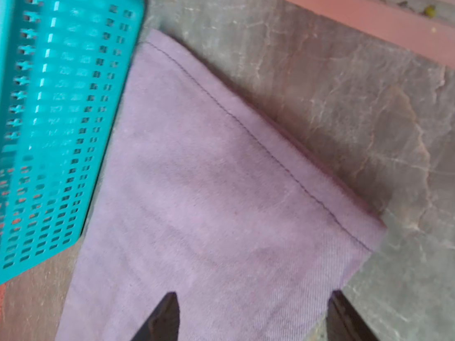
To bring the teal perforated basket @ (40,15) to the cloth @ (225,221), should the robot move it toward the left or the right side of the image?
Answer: right
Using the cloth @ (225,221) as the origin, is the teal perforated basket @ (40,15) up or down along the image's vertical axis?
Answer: up
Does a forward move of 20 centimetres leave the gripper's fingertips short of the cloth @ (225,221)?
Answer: no
